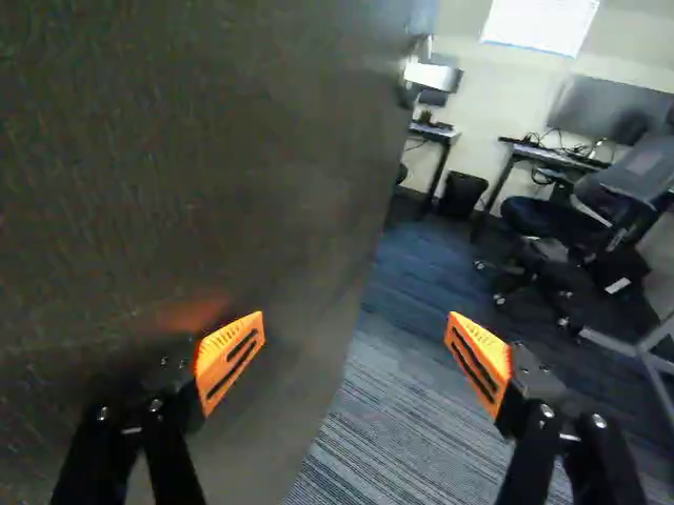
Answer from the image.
| width of the bin | 33cm |
| more remote of the office chair and the bin | the bin |
